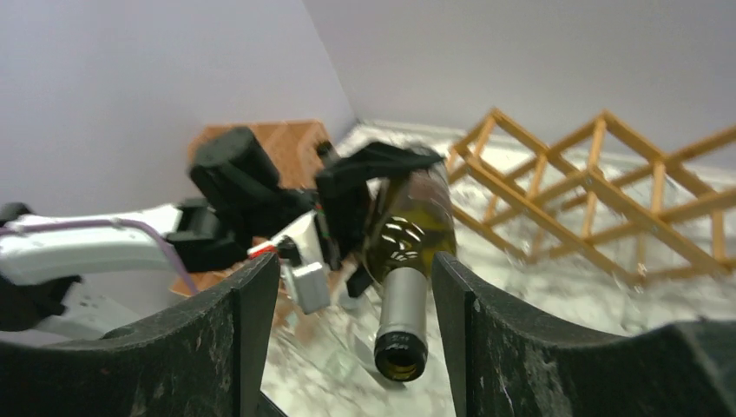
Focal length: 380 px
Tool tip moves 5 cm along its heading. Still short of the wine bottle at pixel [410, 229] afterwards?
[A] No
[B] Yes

[B] Yes

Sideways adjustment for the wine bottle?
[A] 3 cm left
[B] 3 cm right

[B] 3 cm right

